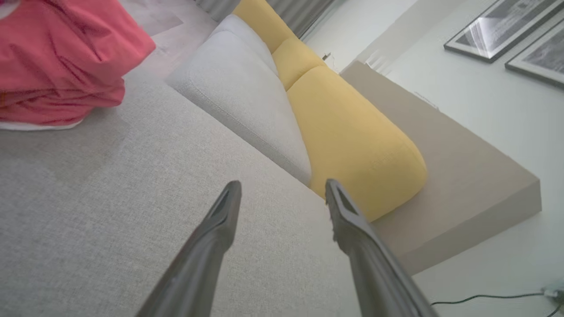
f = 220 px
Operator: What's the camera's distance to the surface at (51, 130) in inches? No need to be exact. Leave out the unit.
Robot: 7
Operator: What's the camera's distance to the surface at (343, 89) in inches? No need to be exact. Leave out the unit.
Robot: 45
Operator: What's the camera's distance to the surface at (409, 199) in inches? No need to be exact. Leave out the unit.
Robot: 35
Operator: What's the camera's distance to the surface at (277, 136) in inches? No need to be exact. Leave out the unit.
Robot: 28
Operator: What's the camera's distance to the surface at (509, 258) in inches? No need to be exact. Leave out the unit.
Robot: 30
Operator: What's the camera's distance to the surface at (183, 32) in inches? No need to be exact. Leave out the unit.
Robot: 69
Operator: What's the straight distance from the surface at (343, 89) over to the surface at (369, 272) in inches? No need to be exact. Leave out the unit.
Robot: 47
